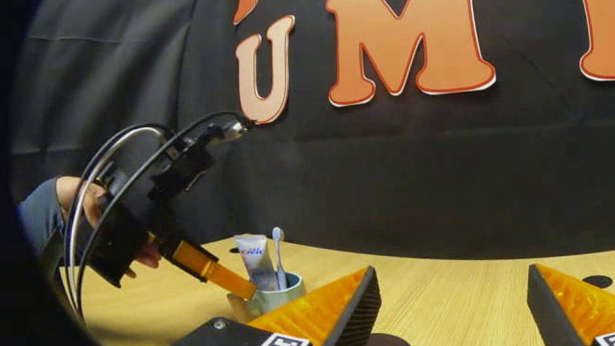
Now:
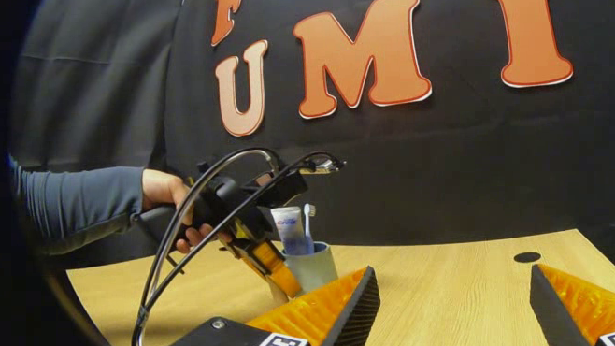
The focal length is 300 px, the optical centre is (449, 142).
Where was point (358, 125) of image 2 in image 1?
[401, 117]
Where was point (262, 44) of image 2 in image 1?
[288, 20]
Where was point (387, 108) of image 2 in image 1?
[438, 97]
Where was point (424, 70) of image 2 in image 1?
[487, 53]
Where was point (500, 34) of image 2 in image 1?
[578, 16]
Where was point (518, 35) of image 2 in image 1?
[598, 19]
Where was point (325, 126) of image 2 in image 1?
[360, 117]
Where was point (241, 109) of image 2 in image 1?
[262, 94]
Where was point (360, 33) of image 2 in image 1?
[407, 6]
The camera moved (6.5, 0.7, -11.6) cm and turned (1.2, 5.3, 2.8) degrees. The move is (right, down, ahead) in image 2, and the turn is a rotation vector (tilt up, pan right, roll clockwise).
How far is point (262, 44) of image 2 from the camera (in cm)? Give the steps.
Match in image 1: (288, 20)
Lens distortion: too large to triangulate
Estimated depth ≈ 73.5 cm
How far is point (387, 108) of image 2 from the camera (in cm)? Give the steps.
Match in image 1: (438, 97)
Lens distortion: too large to triangulate
Estimated depth ≈ 66.5 cm
